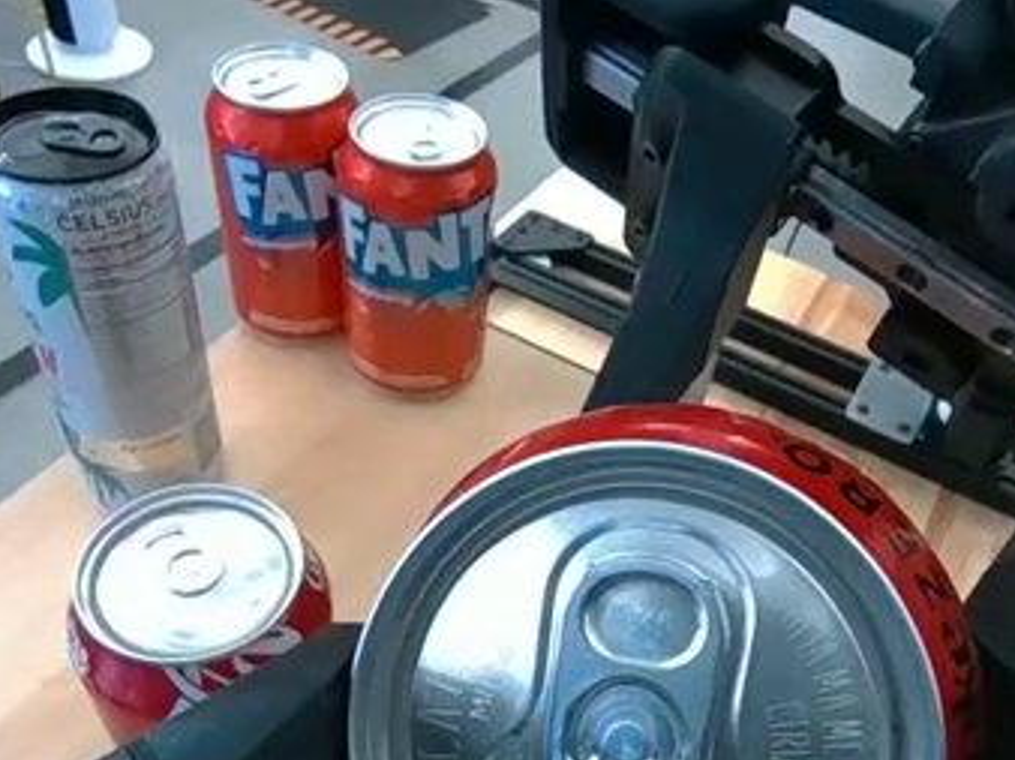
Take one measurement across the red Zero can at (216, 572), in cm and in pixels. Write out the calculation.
Physical size ≈ 6.1 cm
Edges: (70, 657), (296, 526)
Apparent size = √((296 − 70)² + (657 − 526)²) = 261 px
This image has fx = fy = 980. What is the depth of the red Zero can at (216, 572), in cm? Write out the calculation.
Depth = focal length × physical size ÷ apparent size = 980 × 6.1 ÷ 261 = 22.9 cm
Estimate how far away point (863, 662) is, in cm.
8.6
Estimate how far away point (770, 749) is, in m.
0.088
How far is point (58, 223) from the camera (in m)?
0.287
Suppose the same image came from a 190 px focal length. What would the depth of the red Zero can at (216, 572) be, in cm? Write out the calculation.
Depth = focal length × physical size ÷ apparent size = 190 × 6.1 ÷ 261 = 4.4 cm
